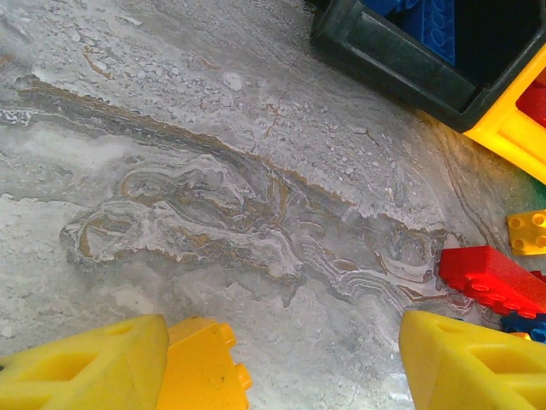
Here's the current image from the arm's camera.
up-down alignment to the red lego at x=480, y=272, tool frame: Down 5 cm.
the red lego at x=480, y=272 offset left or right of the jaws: Right 12 cm.
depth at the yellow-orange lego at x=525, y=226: 25 cm.
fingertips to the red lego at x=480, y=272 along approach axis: 9 cm.
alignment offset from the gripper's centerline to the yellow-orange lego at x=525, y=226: Right 19 cm / down 5 cm.
